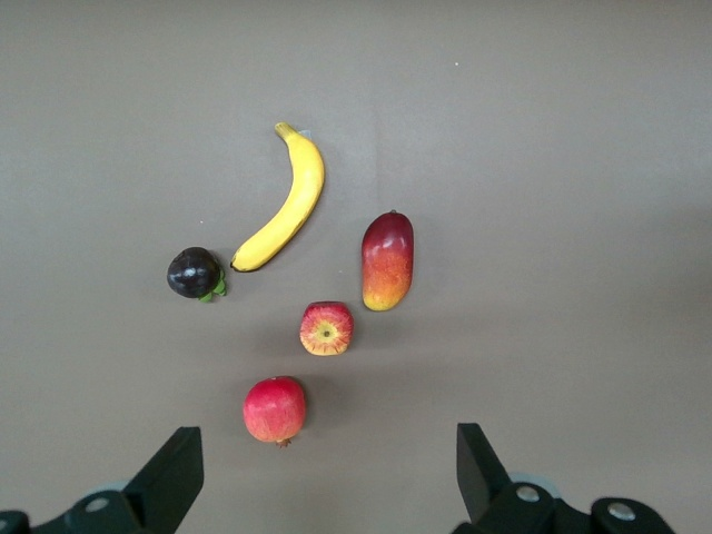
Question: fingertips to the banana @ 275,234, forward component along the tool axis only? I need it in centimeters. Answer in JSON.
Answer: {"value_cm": 36.6}

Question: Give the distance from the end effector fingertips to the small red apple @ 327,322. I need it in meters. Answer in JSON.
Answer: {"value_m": 0.342}

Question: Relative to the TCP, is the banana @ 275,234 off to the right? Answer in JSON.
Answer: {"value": false}

